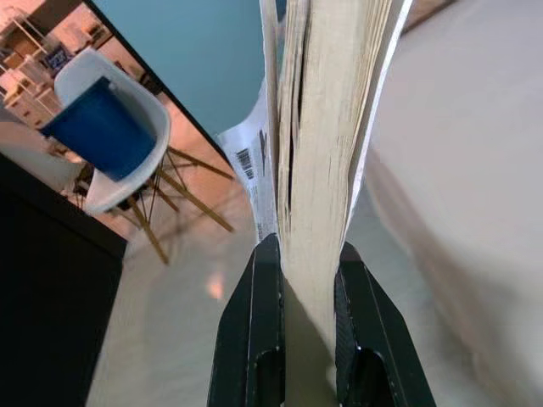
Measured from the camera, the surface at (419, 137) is 21.9 in away.
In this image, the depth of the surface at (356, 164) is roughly 3.1 in.
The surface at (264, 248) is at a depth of 3.4 in.
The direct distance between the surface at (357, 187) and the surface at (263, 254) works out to 1.1 in.
